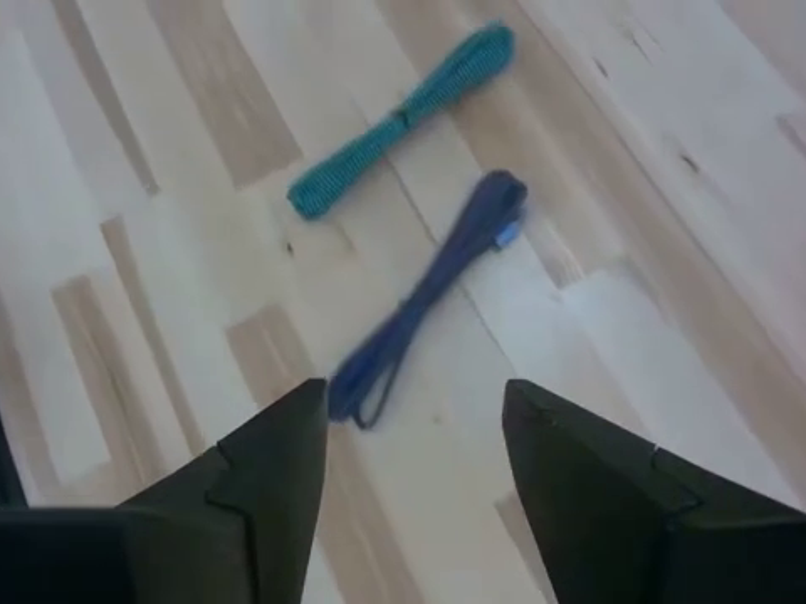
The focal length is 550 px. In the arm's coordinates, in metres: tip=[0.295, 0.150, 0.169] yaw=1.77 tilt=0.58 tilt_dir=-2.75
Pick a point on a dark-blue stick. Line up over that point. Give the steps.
Dark-blue stick: at (427, 296)
Going straight down, the gripper lands at: (428, 414)
Offset right in the image: about 0.000 m
Offset up in the image: about 0.064 m
Image right, in the arm's axes = (cos(yaw), sin(yaw)) = (cos(1.77), sin(1.77)) = (-0.198, 0.980)
Image up, in the arm's axes = (-sin(yaw), cos(yaw)) = (-0.980, -0.198)
Move = offset right * image right + offset up * image up = 0.000 * (-0.198, 0.980) + 0.064 * (-0.980, -0.198) = (-0.063, -0.013) m
Target = tip + move = (0.295, 0.150) + (-0.063, -0.013) = (0.232, 0.137) m
Length of the move = sqrt((-0.063)^2 + (-0.013)^2) = 0.064 m
Already lined up (within 0.02 m)? 0.064 >= 0.02, so no
